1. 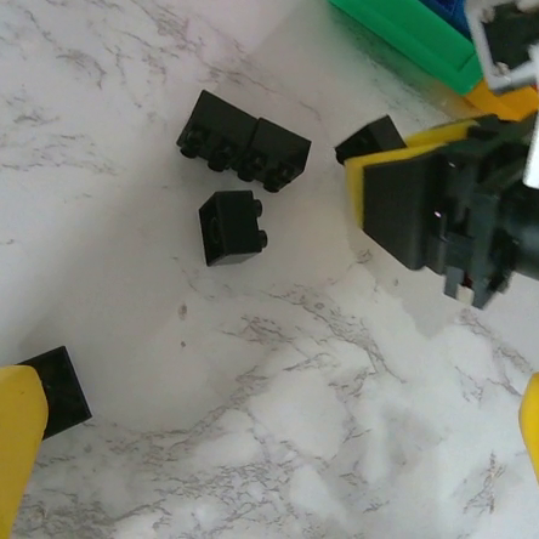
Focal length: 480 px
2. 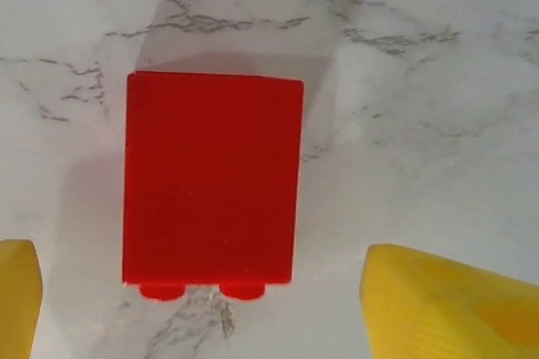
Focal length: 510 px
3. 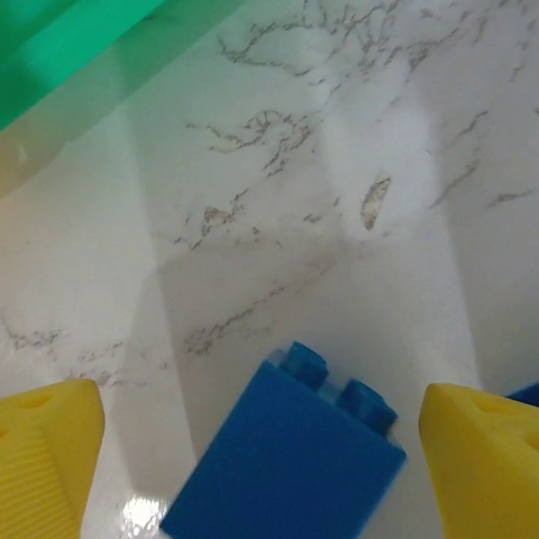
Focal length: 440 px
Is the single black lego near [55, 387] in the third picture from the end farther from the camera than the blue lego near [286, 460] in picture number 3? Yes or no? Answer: Yes.
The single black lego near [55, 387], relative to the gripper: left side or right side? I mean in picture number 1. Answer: Left.
